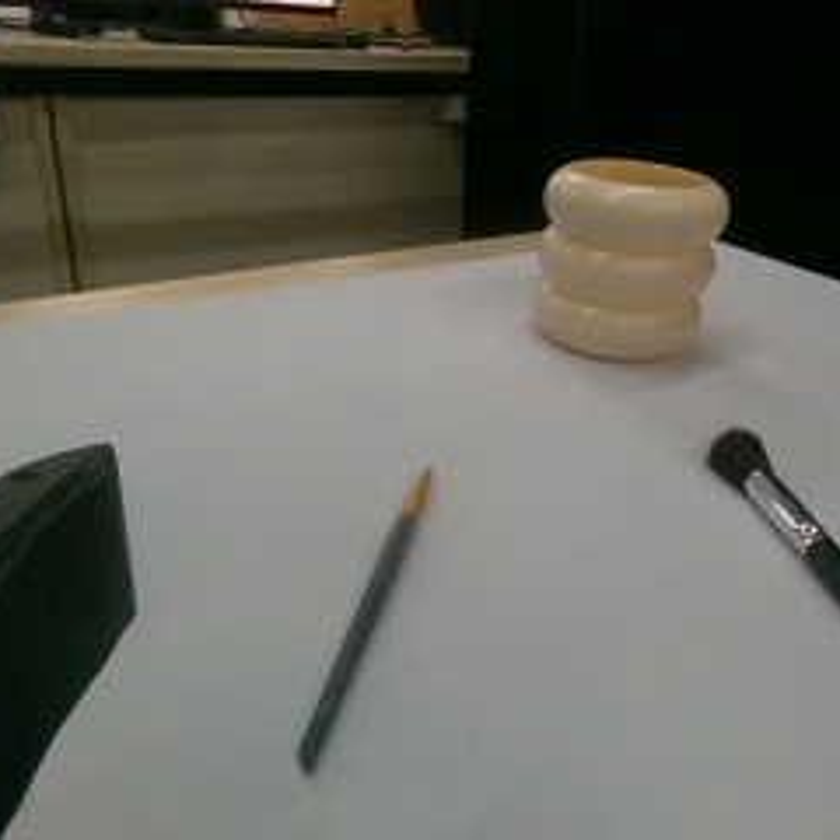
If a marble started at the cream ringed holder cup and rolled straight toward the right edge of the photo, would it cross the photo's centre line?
no

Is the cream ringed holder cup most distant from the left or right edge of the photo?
left

